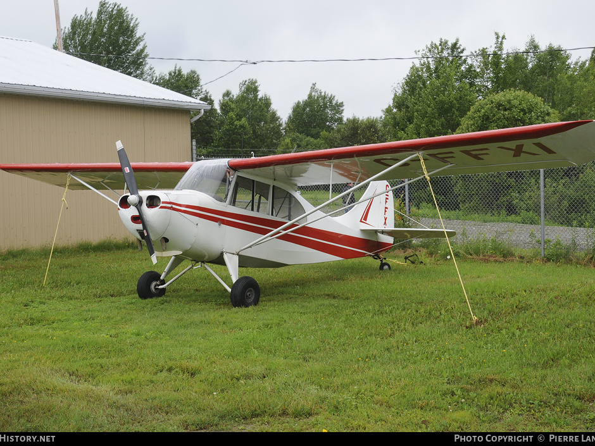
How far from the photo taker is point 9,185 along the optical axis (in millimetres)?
12703

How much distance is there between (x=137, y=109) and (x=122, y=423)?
42.2ft

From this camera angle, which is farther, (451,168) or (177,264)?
(177,264)

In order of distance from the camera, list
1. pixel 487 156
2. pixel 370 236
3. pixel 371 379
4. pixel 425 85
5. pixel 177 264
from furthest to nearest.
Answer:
pixel 425 85
pixel 370 236
pixel 177 264
pixel 487 156
pixel 371 379

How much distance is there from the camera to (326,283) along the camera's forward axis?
29.8ft

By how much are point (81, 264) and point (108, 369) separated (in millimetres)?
7365

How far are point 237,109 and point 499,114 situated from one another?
118 ft

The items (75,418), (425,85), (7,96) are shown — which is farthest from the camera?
(425,85)

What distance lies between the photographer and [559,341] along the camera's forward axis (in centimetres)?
512

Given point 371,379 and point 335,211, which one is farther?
point 335,211

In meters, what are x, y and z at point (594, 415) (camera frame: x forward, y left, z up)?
(3.49, -2.08, -1.36)

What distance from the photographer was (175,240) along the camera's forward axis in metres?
6.90

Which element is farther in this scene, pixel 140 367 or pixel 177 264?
pixel 177 264

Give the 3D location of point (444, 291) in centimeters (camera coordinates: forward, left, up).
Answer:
(772, -227, -107)

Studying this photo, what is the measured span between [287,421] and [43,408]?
178 cm

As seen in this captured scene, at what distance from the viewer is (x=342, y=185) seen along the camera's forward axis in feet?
67.6

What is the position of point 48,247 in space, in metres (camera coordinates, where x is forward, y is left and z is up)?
(13.30, 6.57, -0.63)

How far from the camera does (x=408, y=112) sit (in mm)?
38924

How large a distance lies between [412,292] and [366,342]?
2.68 meters

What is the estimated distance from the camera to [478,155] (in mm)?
6187

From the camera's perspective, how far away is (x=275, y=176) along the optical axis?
327 inches

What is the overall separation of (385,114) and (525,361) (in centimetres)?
4075

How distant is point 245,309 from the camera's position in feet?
23.1
